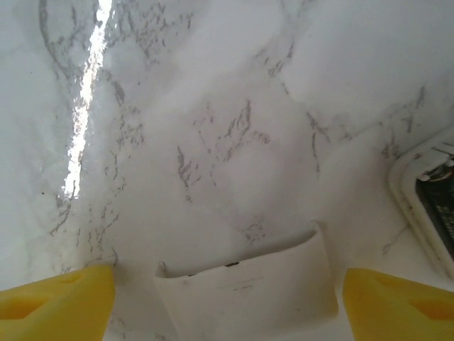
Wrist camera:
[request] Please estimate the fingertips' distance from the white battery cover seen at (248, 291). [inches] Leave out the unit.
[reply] 0.3
